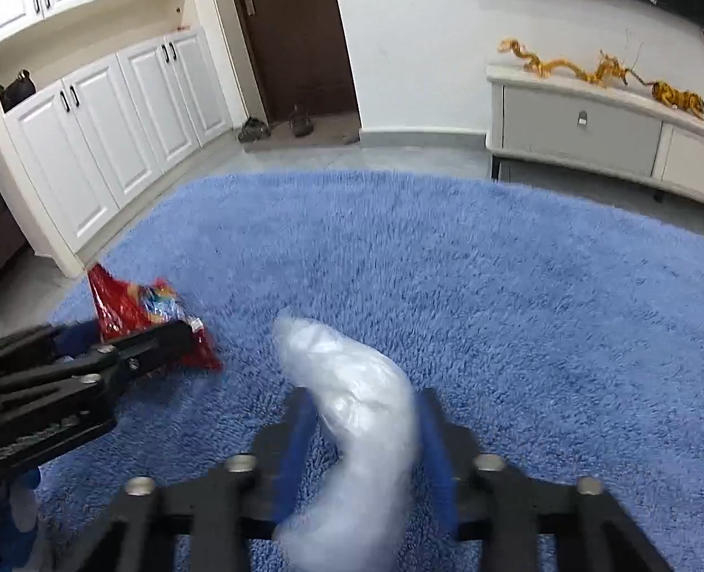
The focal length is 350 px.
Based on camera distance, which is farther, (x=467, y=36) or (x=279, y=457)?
(x=467, y=36)

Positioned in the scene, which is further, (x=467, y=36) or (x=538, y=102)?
(x=467, y=36)

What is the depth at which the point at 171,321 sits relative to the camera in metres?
0.140

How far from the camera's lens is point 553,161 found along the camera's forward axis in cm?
100.6

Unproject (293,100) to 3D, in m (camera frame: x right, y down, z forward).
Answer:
(-0.407, -1.285, 2.119)

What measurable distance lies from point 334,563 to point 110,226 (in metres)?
1.973

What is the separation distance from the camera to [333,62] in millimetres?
1826

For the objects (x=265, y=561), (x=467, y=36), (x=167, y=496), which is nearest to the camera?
(x=167, y=496)

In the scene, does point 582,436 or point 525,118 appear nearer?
point 582,436

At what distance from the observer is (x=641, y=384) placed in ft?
0.346

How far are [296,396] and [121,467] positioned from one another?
0.111 m

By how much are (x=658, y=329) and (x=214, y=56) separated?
251.9 centimetres

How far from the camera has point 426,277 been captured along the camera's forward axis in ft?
0.583

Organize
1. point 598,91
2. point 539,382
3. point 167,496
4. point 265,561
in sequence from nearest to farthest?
point 167,496 → point 265,561 → point 539,382 → point 598,91

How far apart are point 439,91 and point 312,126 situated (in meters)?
0.956

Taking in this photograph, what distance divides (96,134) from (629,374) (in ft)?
6.532

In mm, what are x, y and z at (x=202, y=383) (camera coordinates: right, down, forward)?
(-74, 47, 155)

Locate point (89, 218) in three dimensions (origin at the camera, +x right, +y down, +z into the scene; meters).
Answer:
(-1.323, -0.369, 1.347)

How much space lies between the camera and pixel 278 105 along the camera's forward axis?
218.8 centimetres

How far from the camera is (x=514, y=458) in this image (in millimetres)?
102

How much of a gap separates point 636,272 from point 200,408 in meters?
0.246

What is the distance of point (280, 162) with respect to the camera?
1.676 metres

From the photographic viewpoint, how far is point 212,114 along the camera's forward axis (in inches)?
77.56
